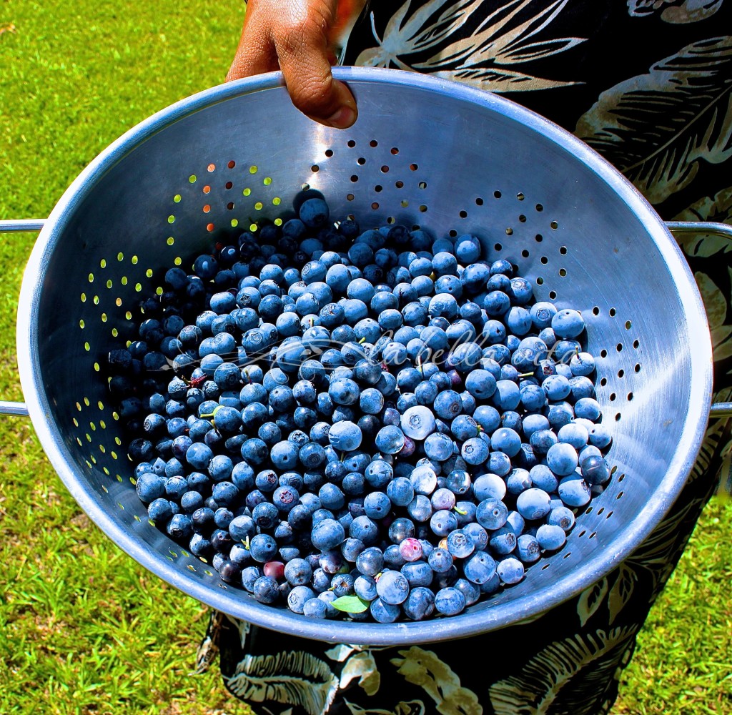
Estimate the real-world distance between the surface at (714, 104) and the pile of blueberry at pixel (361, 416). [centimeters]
20.0 cm
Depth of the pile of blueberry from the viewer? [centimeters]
42.9 cm
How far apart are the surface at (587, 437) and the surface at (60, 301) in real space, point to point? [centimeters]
22.5 cm
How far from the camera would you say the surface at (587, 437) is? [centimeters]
42.1 cm
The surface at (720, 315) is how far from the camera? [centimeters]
44.8 cm
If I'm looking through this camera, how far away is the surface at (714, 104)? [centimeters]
41.8 cm
